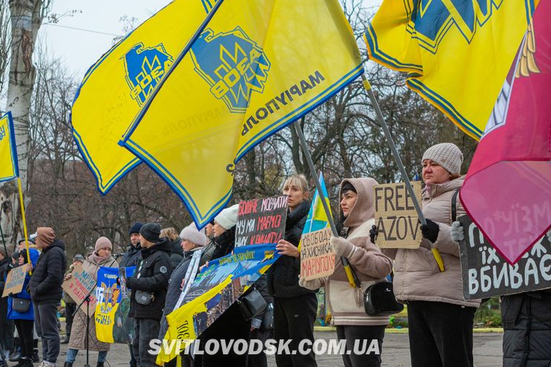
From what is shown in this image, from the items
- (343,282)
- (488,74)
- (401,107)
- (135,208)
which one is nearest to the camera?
(488,74)

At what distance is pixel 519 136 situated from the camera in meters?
3.74

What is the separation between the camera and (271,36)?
618cm

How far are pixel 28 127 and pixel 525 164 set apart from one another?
549 inches

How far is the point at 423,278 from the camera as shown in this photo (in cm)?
538

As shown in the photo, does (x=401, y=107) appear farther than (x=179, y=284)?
Yes

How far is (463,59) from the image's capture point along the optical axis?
552 centimetres

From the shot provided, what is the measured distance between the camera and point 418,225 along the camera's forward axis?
5.34 m

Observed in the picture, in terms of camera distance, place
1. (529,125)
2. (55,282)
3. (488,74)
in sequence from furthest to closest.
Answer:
(55,282) → (488,74) → (529,125)

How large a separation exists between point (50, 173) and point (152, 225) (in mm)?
31552

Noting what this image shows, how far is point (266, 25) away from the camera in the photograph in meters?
6.25

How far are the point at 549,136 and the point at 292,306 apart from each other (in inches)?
144

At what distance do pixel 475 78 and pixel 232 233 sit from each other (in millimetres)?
3314

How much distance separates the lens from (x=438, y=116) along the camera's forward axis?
26766 mm

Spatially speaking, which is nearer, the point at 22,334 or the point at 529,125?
the point at 529,125

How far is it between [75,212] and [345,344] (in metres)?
31.6

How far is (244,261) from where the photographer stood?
7119 mm

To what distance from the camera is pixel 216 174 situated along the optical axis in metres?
6.35

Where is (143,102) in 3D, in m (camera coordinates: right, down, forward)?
(-1.45, -0.89, 9.33)

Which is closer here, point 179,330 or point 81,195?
point 179,330

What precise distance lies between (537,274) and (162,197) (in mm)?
31185

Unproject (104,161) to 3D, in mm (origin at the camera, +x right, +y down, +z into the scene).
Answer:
(-1903, -249, 9451)

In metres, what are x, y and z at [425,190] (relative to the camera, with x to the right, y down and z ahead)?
(0.99, 0.05, 5.64)
